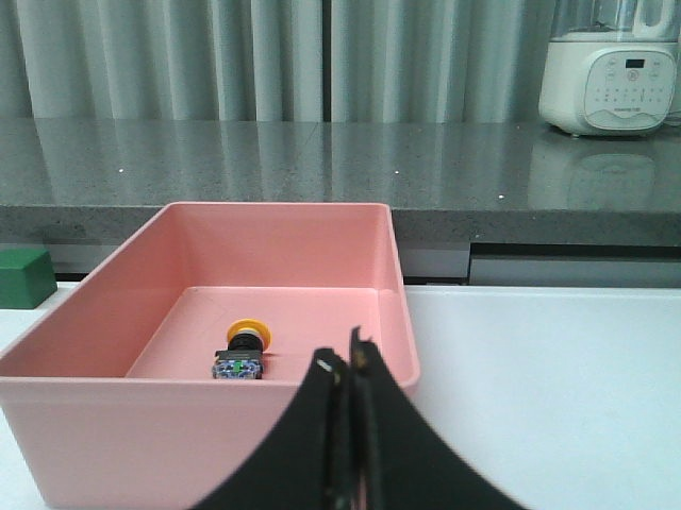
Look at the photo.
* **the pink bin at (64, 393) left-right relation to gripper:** left
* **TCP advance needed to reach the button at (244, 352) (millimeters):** 264
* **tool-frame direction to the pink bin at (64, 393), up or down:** down
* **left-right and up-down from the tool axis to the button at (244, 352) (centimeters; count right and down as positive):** (-8.0, 15.9)
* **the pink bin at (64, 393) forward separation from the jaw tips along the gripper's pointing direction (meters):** 0.138
